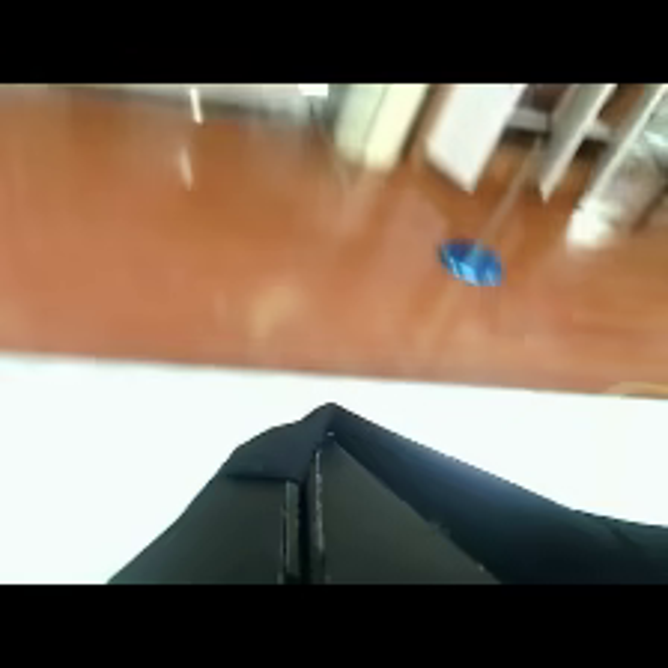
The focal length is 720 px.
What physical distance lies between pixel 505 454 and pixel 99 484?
17.15 inches

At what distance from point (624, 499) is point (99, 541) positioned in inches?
22.46

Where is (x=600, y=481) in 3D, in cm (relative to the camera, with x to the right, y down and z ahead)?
(33.0, 15.5, 81.5)

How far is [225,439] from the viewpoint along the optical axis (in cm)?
70.8

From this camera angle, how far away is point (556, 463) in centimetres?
81.3

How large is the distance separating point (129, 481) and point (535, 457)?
1.469 ft

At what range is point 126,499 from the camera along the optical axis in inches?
24.92

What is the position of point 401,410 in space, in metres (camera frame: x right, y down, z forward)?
(0.100, 0.072, 0.798)

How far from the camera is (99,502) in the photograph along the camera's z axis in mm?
623

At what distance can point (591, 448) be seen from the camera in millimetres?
847

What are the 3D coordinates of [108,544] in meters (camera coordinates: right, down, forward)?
(-0.169, 0.166, 0.598)

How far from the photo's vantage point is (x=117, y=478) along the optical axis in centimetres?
64.4

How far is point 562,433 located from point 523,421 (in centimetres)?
5.1

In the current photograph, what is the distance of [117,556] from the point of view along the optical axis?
1.949ft

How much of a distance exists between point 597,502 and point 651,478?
0.100m

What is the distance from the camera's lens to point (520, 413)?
850 millimetres

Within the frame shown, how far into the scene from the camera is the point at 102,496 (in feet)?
2.058

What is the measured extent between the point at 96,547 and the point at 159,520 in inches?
2.31
